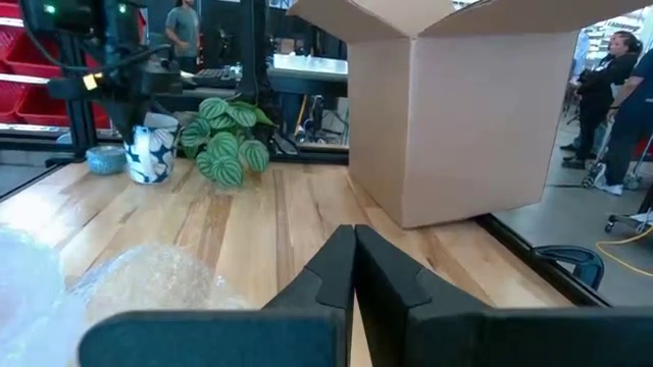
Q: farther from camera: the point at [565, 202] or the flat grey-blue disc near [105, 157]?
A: the point at [565, 202]
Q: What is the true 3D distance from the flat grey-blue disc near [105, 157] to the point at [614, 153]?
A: 392 cm
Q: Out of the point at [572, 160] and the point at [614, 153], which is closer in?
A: the point at [614, 153]
